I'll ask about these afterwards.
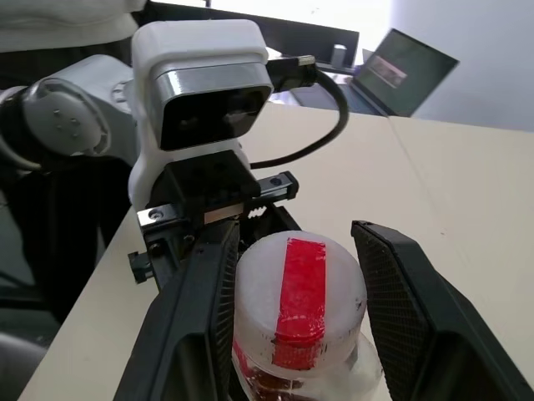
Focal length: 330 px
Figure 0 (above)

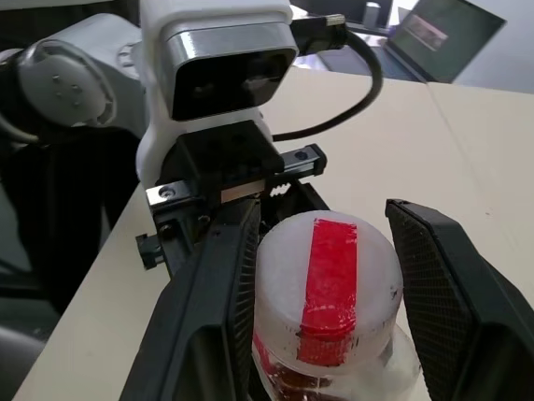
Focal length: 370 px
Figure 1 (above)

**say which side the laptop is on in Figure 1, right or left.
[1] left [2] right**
[2] right

